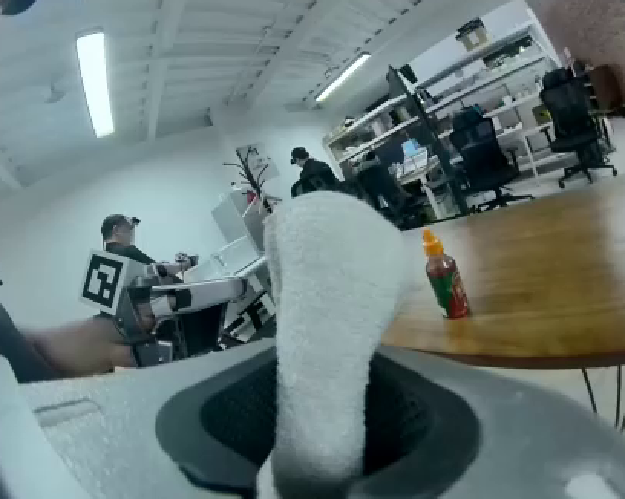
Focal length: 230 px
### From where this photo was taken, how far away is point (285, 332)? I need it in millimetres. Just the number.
83

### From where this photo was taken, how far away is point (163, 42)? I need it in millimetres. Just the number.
1211

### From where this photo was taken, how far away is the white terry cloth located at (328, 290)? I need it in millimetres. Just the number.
76

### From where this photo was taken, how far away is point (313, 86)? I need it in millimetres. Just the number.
3559

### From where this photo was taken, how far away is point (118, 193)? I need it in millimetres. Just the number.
2211

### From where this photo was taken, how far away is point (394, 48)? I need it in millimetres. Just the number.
2823

